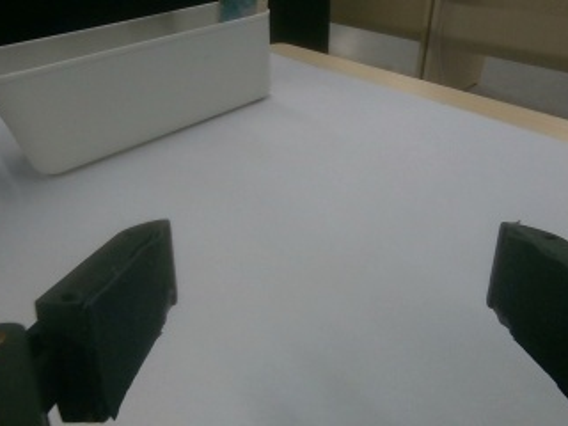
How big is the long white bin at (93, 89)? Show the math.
Physical size ~ 25.8 cm
Opposite edges: (1, 115), (268, 60)
Apparent size = sqrt((268 - 1)**2 + (115 - 60)**2) = 273 px
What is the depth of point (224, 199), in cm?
31.4
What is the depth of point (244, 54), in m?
0.408
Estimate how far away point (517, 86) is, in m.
2.142
